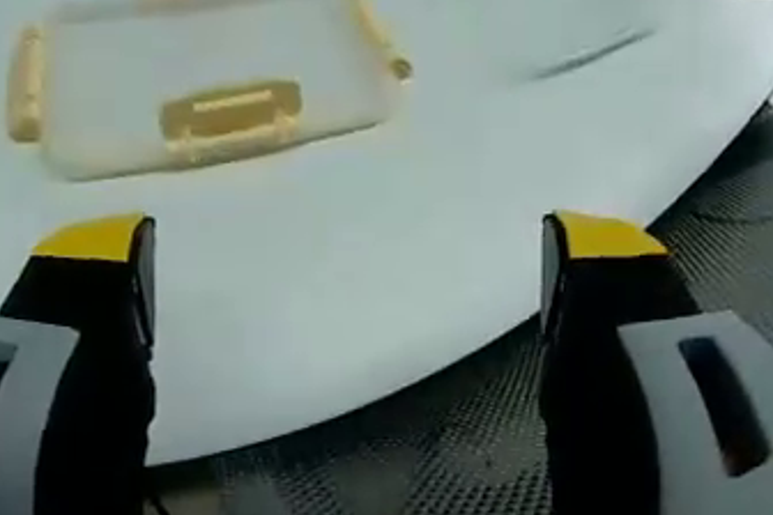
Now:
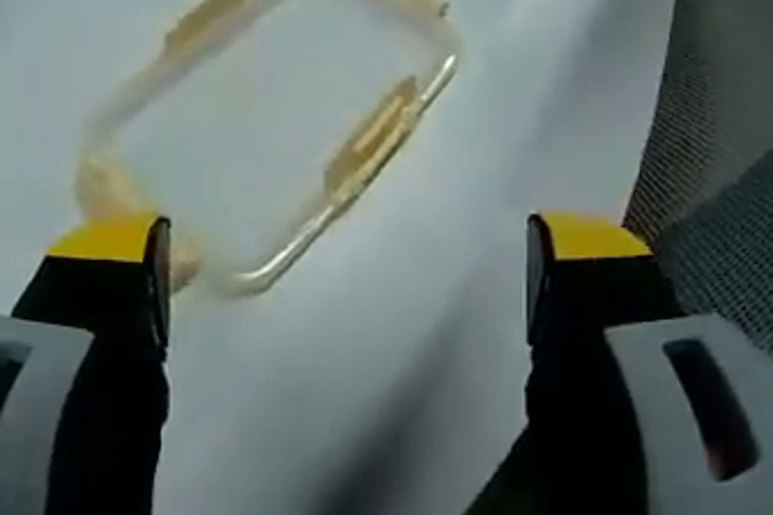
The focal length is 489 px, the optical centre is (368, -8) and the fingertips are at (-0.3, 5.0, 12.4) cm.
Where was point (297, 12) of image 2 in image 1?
[271, 14]
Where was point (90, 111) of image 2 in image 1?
[63, 2]
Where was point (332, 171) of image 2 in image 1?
[165, 115]
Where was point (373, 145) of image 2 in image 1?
[224, 122]
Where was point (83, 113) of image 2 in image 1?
[58, 2]
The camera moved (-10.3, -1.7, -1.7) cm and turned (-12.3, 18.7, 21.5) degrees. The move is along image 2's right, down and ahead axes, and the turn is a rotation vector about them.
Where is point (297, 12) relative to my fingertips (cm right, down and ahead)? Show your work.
Match in image 1: (271, 14)
Lens distortion: small
With the camera's turn undone = (271, 14) rotated by (12.3, -18.7, -21.5) degrees = (86, -22)
Shift in x = 86 - 297 = -211 px
Pixels from centre = 86 - 368 = -282 px
Depth = (focal length · move right - pixels from centre · move ahead) / shift = (489 · (-10.3) - (-282) · (-1.7)) / (-211) = (-5036.7 - 479.4) / (-211) = -5516.1 / (-211) = 26.1 cm
Right of the camera = (x - centre x) · depth / focal length = (297 - 368) · 26.1 / 489 = -3.8 cm
Down from the camera = (y - centre y) · depth / focal length = (12 - (-8)) · 26.1 / 489 = 1.1 cm
From the fingertips = (right, down, depth) - fingertips = (-3.8, 1.1, 26.1) - (-0.3, 5.0, 12.4) = (-3.5, -3.9, 13.7) cm
Is that point where the fingertips would close? no
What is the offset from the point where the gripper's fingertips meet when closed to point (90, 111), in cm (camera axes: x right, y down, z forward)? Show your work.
Match in image 1: (63, 2)
Lens distortion: significant, but it mostly cancels in the depth
With the camera's turn undone = (63, 2) rotated by (12.3, -18.7, -21.5) degrees = (-205, 68)
Shift in x = -205 - 90 = -295 px
Pixels from centre = -205 - 368 = -573 px
Depth = (focal length · move right - pixels from centre · move ahead) / shift = (489 · (-10.3) - (-573) · (-1.7)) / (-295) = (-5036.7 - 974.1) / (-295) = -6010.8 / (-295) = 20.4 cm
Right of the camera ≈ -13.4 cm
Down from the camera ≈ 5.7 cm
From the fingertips = (right, down, depth) - fingertips = (-13.4, 5.7, 20.4) - (-0.3, 5.0, 12.4) = (-13.1, 0.7, 8.0) cm
Is that point where the fingertips would close? no
